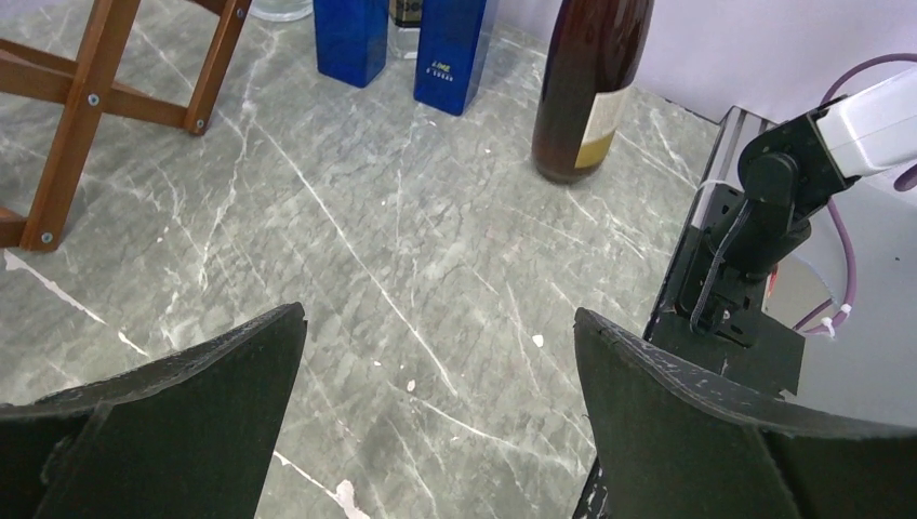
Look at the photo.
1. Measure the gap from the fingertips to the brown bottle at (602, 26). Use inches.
11.7 inches
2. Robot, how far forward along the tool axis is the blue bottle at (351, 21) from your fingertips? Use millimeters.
394 millimeters
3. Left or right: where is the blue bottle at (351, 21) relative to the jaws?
left
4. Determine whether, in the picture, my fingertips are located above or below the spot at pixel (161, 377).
above
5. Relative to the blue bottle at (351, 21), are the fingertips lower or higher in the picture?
lower
